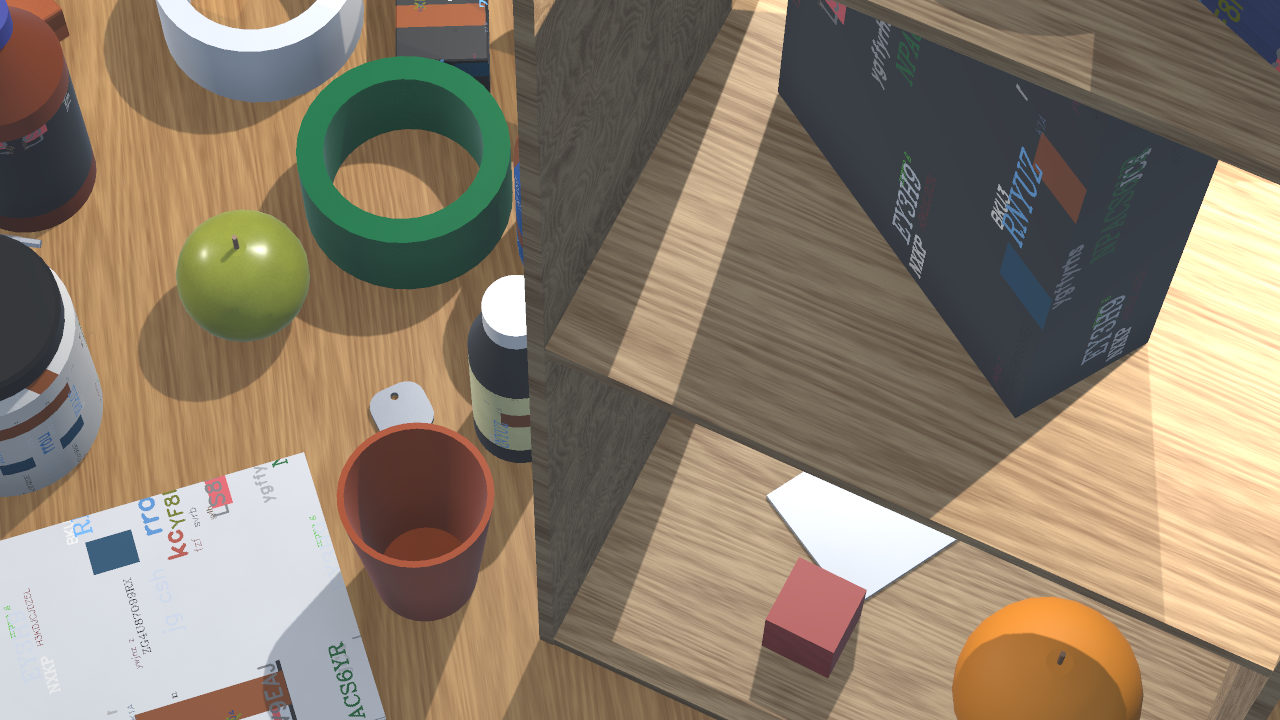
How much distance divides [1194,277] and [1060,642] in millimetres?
237

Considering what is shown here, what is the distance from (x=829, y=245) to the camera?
1104mm

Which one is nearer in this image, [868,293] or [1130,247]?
[1130,247]

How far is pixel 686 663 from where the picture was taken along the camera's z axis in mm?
1355

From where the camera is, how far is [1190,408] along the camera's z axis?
3.537ft

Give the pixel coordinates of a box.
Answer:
(997, 196)

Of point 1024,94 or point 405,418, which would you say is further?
point 405,418

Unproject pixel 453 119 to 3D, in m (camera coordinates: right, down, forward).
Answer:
(-0.091, -0.117, 1.458)

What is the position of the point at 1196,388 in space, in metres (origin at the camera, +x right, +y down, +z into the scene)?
(0.201, 0.010, 1.082)

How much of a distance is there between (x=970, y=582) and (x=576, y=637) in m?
0.18

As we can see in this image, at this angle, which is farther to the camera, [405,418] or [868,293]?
[405,418]

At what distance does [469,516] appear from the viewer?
1.35 meters

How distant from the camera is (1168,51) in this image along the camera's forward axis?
787 mm

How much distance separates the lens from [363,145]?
1476 millimetres

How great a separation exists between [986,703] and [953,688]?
0.03m

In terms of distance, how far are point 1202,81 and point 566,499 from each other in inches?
20.22

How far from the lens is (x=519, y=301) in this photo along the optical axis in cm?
130.5

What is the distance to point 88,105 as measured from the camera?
1.48 m
